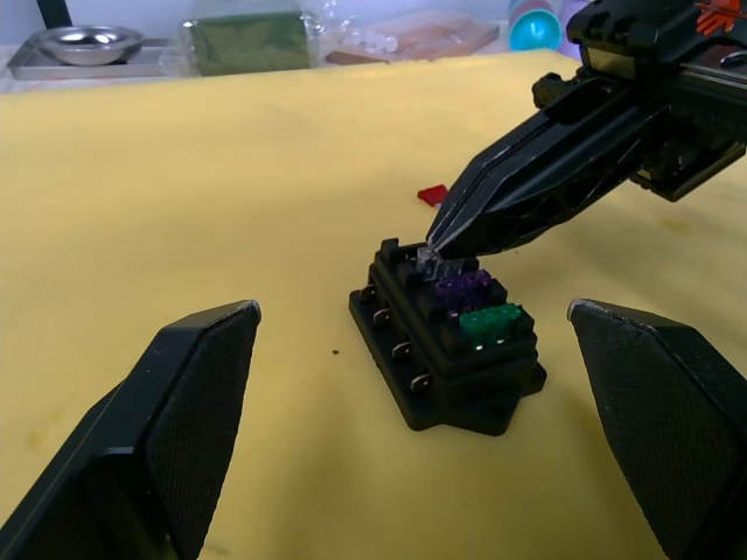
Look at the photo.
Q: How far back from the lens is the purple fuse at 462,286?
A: 15.3 cm.
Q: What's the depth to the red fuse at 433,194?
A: 26.5 cm.
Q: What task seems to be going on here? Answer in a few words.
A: Placing or removing fuses in a fuse holder
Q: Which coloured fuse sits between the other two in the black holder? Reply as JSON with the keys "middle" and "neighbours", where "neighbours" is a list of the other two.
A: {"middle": "purple fuse", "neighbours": ["clear or pale grey fuse", "green fuse"]}
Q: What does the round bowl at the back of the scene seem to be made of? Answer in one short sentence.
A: It seems to be made of shiny metal.
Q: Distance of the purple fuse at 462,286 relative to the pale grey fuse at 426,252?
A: 2.0 cm.
